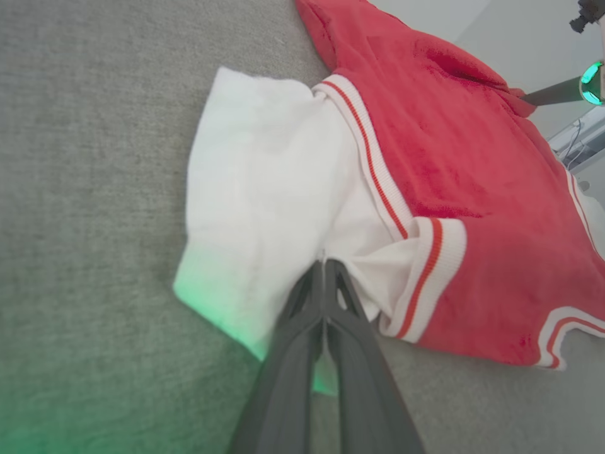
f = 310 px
the surface at column 278, row 41 depth estimate = 15.2 cm
the surface at column 51, row 24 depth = 10.0 cm
viewer distance to the surface at column 263, row 21 = 15.3 cm
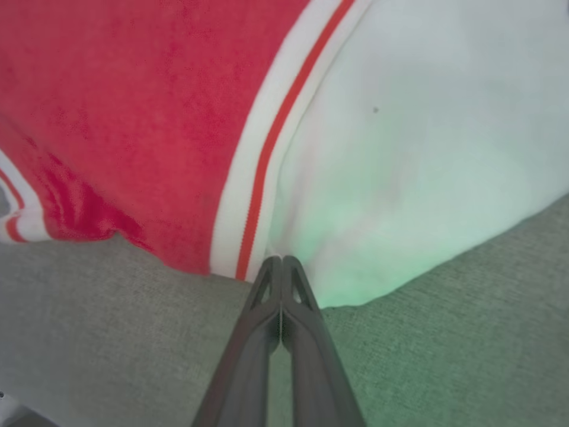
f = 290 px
the surface at column 529, row 77 depth estimate = 10.1 cm
the surface at column 385, row 400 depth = 11.6 cm
viewer distance to the garment @ column 134, row 118 = 11.0 cm
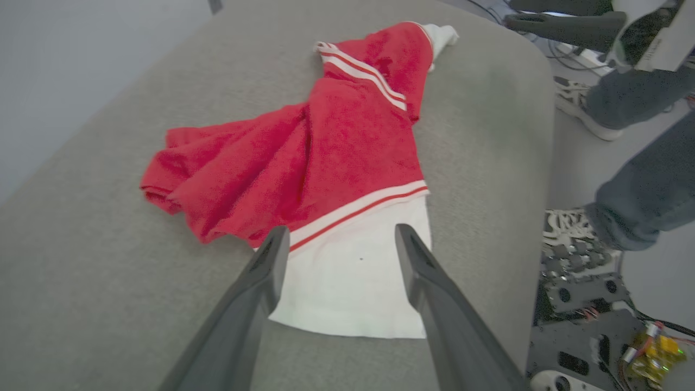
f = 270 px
the surface at column 438, row 147 depth estimate = 28.9 cm
the surface at column 343, row 221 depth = 22.8 cm
viewer distance to the garment @ column 347, row 146 = 24.4 cm
